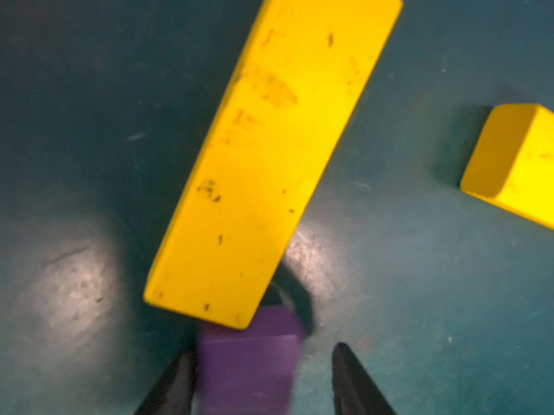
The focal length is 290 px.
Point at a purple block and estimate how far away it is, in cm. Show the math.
Location: (247, 360)
Endpoints: (198, 364), (296, 364)
Size in the image = 296 - 198 = 98 px
True size ≈ 2.8 cm
Distance = focal length · true size / size in the image = 290 · 2.8 / 98 = 8.3 cm
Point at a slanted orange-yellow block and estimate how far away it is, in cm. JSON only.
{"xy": [539, 168], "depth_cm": 9.3}
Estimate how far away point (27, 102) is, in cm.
6.9
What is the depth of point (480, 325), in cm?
12.5
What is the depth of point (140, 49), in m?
0.072
